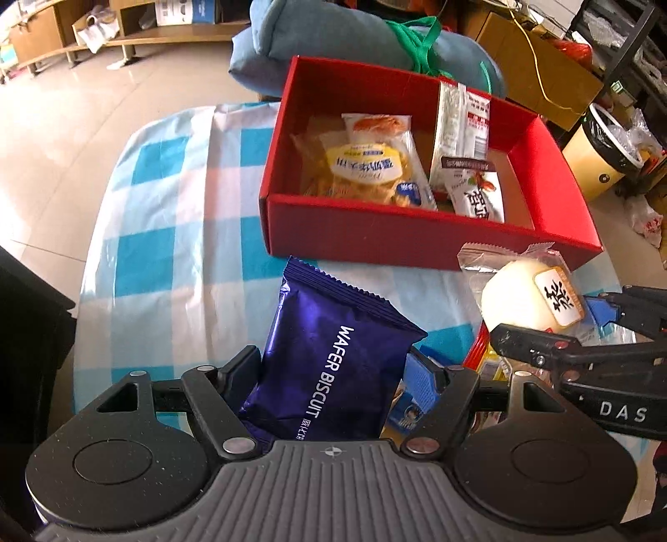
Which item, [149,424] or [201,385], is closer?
[149,424]

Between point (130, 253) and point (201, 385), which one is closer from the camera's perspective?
point (201, 385)

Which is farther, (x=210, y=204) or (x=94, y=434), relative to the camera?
(x=210, y=204)

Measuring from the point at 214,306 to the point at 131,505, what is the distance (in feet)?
0.582

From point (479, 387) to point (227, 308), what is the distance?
0.552ft

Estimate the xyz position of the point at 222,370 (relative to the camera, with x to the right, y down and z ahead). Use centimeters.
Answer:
(-4.2, 3.4, 11.0)

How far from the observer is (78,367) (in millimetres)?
180

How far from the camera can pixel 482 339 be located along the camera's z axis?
20.7cm

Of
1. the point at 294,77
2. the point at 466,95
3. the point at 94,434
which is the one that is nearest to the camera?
the point at 94,434

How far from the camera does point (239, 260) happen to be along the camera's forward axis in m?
0.221

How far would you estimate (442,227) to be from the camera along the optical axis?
0.603 ft

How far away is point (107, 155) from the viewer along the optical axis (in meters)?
0.555

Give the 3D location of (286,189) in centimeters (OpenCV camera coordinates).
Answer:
(-3.3, -6.6, 21.4)

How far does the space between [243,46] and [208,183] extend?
0.594ft

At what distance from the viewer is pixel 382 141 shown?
22.1 cm

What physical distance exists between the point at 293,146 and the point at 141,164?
0.155m

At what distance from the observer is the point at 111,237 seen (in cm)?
21.7

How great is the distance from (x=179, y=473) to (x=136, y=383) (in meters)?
0.044

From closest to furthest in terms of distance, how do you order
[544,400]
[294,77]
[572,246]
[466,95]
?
[544,400], [572,246], [294,77], [466,95]

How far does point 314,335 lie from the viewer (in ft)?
0.456

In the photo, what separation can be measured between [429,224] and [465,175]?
0.107 metres

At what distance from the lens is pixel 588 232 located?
0.687ft

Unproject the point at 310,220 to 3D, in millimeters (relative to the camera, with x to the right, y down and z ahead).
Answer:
(-13, -36, 181)
